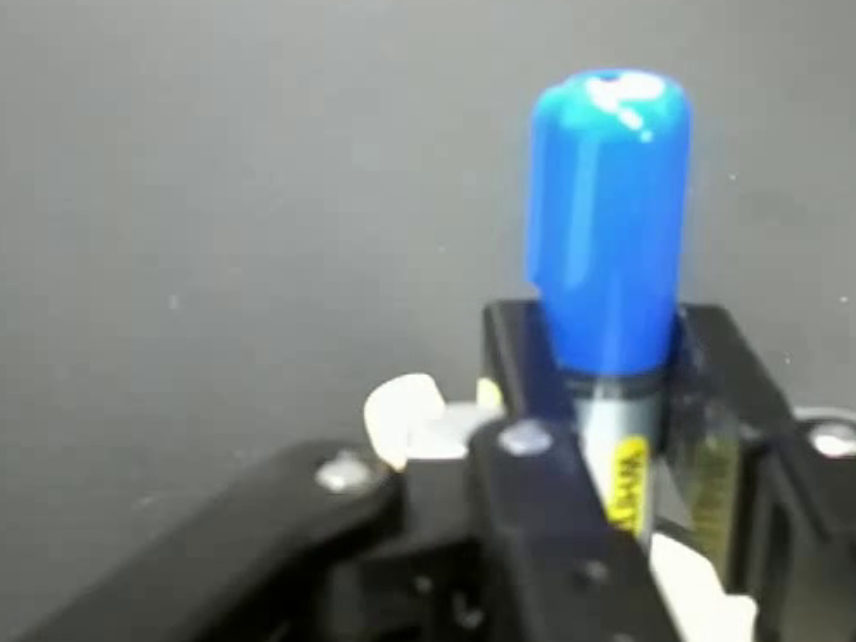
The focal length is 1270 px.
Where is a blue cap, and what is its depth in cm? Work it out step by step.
Location: (613, 121)
Edge pixels: (598, 375), (613, 72)
Span in the image = √((613 - 598)² + (375 - 72)²) = 303 px
Real span ≈ 3.9 cm
Distance = focal length × real span / span in the image = 1270 × 3.9 / 303 = 16.3 cm
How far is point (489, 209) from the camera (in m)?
0.331
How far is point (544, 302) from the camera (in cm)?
16.8
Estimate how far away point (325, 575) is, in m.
0.112
